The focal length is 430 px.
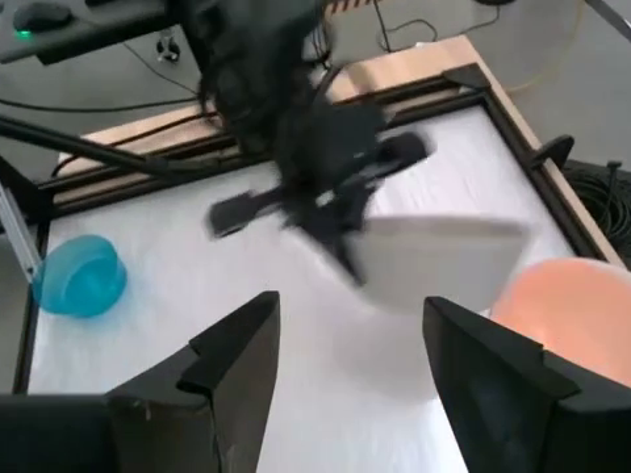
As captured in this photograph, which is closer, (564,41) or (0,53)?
(0,53)

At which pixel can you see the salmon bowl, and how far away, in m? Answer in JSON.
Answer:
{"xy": [594, 322], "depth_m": 0.431}

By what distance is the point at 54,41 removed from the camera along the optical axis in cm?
84.3

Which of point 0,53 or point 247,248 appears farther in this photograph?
point 0,53

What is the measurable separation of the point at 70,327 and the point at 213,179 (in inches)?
12.44

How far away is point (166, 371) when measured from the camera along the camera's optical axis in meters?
0.065

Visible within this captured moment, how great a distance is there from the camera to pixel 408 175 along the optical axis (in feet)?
2.203

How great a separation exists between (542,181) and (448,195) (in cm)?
13.0

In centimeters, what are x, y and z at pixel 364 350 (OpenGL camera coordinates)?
(6.2, -14.3, -53.1)

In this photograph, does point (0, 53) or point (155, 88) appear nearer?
point (0, 53)

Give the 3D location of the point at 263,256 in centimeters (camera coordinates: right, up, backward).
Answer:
(-7.7, -3.0, -62.9)

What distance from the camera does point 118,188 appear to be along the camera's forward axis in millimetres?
710

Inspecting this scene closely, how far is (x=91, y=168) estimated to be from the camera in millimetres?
721

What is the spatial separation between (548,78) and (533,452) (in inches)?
91.78

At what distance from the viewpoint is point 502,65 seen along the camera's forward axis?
2.076 meters

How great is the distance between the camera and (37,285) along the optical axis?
60.3 centimetres

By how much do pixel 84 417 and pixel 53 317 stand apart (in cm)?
70.8

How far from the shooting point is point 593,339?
0.433 meters
